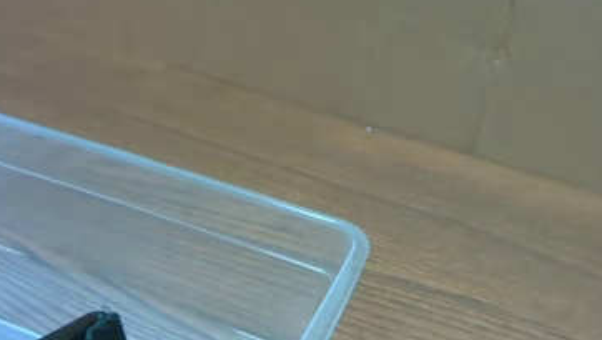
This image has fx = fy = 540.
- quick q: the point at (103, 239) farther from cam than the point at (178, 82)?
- no
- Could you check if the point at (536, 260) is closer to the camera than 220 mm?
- no
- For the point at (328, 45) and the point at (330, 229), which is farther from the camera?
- the point at (328, 45)
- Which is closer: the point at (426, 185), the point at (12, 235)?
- the point at (12, 235)
